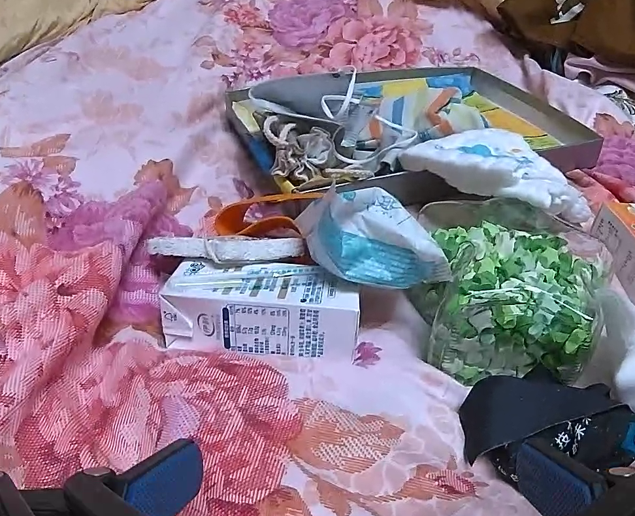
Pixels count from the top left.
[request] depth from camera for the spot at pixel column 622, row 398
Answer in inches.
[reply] 8.8
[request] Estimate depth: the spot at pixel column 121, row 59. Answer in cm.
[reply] 55.4
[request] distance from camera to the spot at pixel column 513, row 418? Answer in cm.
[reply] 21.3
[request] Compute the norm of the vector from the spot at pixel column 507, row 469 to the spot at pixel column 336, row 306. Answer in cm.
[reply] 12.1
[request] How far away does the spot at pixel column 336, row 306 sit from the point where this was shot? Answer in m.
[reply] 0.258
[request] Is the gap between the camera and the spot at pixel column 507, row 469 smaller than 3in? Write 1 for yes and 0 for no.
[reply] 0
